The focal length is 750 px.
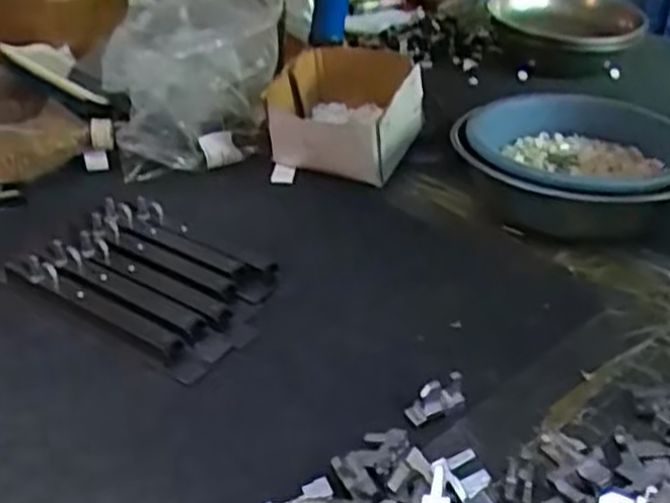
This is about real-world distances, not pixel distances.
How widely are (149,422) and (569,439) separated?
0.257m

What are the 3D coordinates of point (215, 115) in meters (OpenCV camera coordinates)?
(-0.126, -0.144, 0.792)

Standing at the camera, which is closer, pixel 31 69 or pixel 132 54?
pixel 132 54

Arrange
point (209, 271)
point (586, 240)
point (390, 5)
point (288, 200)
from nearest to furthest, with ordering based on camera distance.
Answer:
point (209, 271) < point (586, 240) < point (288, 200) < point (390, 5)

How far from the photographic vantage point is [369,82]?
84.9cm

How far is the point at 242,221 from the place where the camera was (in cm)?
67.2

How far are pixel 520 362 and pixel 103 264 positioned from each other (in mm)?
323

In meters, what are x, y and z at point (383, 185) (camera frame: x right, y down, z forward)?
(0.049, -0.067, 0.757)

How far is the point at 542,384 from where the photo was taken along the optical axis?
0.508 m

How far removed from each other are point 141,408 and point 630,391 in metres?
0.315

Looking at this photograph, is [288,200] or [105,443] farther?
[288,200]

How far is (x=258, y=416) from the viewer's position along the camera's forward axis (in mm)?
472

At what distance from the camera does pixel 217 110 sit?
776 mm

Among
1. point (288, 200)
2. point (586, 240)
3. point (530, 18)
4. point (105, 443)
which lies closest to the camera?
point (105, 443)

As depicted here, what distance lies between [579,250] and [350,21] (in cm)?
65.3

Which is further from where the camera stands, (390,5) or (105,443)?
(390,5)

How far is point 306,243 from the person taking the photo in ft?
2.109

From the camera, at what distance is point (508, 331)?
54.8 cm

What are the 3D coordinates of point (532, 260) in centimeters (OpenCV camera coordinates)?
(16.5, 0.7, 63.2)

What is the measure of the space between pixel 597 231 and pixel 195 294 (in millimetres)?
354

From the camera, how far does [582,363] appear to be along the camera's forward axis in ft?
1.723

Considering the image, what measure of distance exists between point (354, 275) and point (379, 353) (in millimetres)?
97

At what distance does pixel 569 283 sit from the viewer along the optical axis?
608 millimetres
